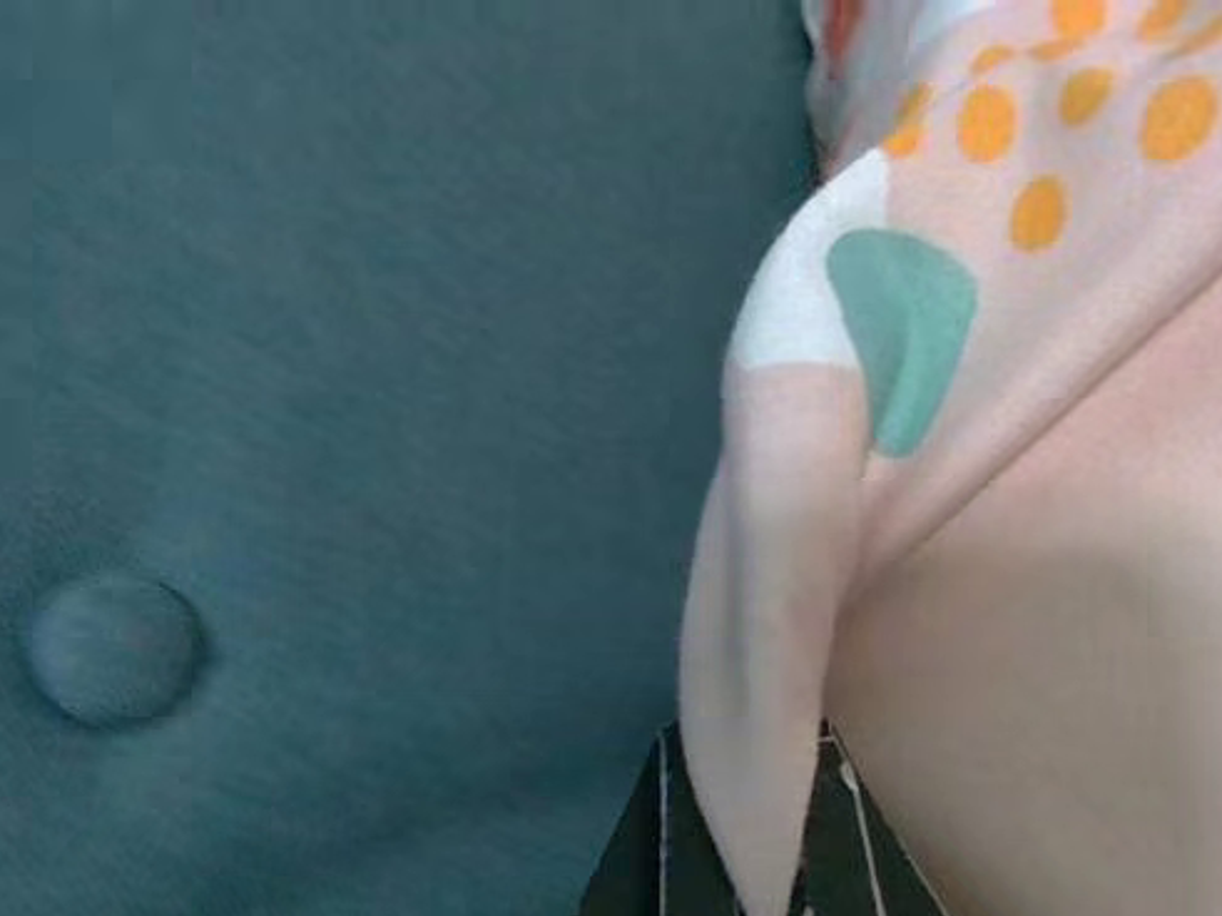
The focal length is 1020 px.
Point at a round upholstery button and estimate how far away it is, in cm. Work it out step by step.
Pixel: (115, 648)
Edge pixels: (106, 570), (128, 723)
Span in the image = √((128 − 106)² + (723 − 570)²) = 155 px
Real span ≈ 2.1 cm
Distance from the camera = focal length × real span / span in the image = 1020 × 2.1 / 155 = 13.8 cm
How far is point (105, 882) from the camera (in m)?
0.131
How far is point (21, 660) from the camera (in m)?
0.130
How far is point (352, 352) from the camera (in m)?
0.161
